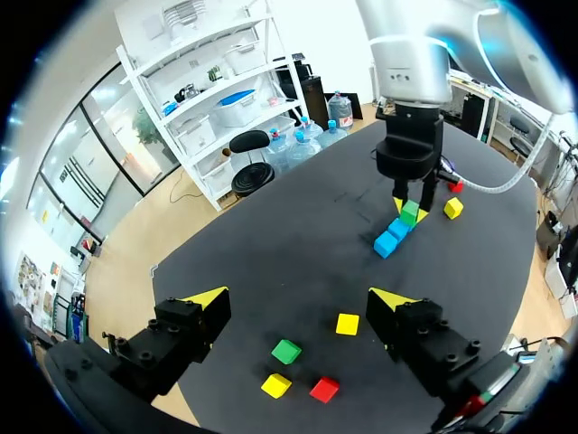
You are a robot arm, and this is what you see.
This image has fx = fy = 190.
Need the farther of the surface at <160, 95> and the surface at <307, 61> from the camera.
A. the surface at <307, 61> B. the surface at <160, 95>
A
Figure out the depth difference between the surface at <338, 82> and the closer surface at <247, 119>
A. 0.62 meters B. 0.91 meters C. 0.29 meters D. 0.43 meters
A
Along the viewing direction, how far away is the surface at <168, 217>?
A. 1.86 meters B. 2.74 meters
A
